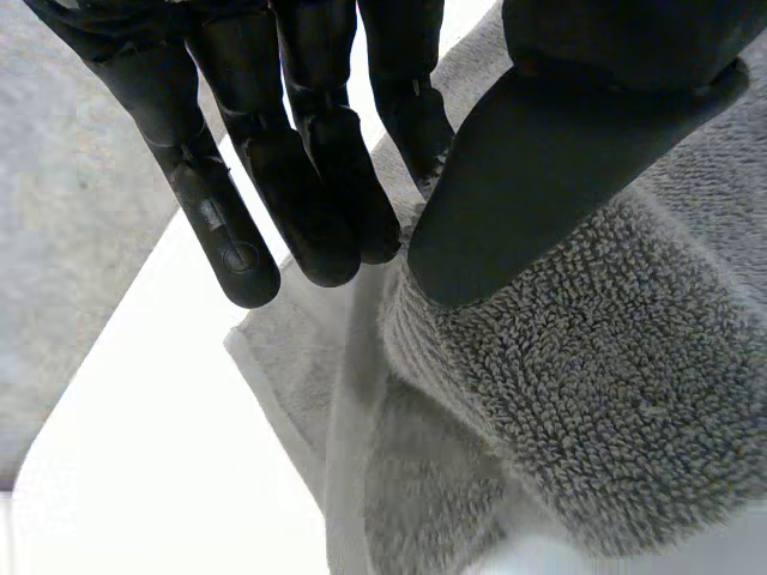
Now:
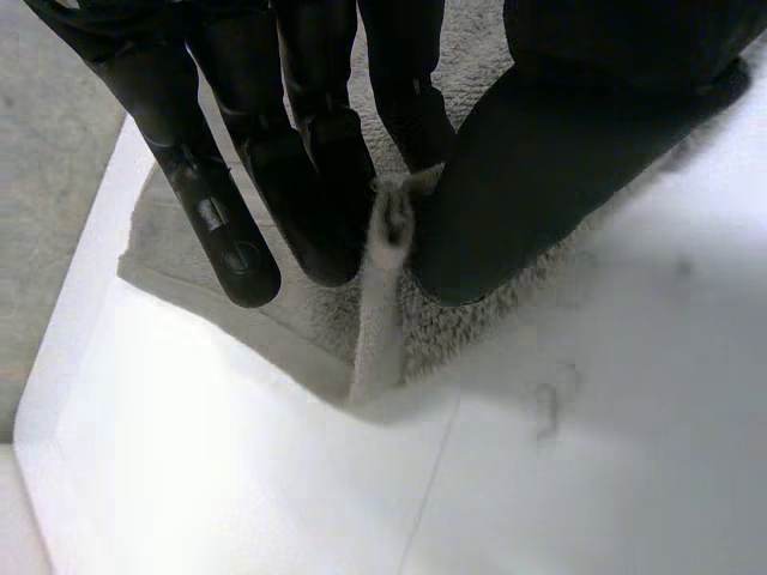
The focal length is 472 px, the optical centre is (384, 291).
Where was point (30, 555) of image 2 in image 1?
out of view
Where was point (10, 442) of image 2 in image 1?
[9, 489]
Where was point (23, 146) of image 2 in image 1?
[85, 223]
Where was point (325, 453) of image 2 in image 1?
out of view
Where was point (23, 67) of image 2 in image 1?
[102, 157]
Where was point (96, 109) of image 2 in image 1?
[156, 195]
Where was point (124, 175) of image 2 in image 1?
[168, 266]
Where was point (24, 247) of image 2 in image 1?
[65, 311]
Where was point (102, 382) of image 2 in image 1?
[107, 477]
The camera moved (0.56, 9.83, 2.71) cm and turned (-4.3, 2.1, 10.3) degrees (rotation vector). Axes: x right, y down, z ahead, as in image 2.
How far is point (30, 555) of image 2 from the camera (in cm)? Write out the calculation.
In image 1: out of view, so can't triangulate
Depth by eye ≈ 37.3 cm
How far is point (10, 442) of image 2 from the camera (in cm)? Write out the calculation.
In image 1: (9, 489)
Lens distortion: small
With the camera's turn undone = (9, 489) rotated by (4.3, -2.1, -10.3) degrees = (32, 518)
Parallax in y = 518 - 442 = 76 px
Pixels from centre = 518 - 291 = 227 px
Depth = (focal length × move down - pixels from centre × move ahead) / parallax = (472 × 9.83 - 227 × 2.71) / 76 = (4639.76 - 615.17) / 76 = 4024.59 / 76 = 53.0 cm
